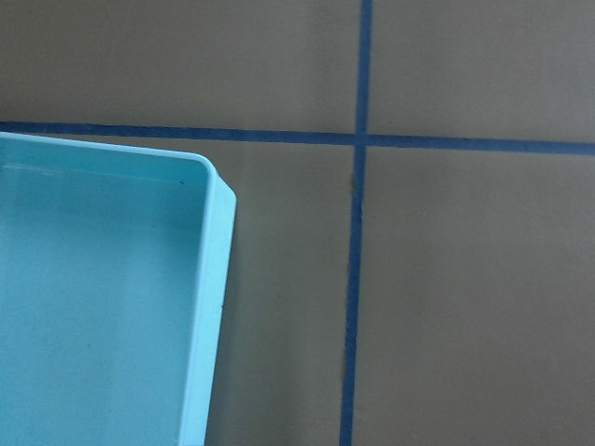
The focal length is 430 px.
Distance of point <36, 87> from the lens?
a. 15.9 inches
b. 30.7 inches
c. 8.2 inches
a
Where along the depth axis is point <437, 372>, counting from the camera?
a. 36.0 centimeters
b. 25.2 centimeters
a
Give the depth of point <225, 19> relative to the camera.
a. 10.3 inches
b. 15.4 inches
b
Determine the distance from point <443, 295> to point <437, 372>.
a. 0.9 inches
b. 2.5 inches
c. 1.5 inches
b
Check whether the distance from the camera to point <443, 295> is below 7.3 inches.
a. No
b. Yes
a
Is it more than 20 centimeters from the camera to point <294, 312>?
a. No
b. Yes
b
